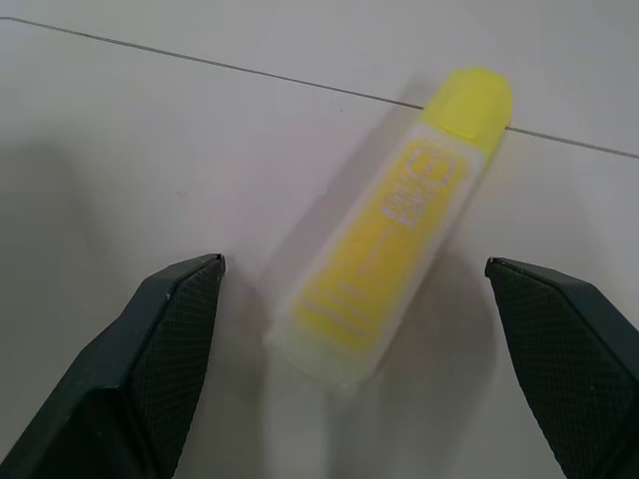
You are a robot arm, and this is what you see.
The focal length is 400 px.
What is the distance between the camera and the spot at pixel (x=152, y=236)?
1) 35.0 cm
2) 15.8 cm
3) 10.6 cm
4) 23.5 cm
3
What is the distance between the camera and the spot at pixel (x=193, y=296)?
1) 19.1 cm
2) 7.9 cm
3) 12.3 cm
2
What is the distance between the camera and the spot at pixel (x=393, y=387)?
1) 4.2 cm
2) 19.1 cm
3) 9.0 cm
3
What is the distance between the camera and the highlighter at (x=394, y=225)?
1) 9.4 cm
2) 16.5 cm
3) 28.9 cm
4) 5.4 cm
1
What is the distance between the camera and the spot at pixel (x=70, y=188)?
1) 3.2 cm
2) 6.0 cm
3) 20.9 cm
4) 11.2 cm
4
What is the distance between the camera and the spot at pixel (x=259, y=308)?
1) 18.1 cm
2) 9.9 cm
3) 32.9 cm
2
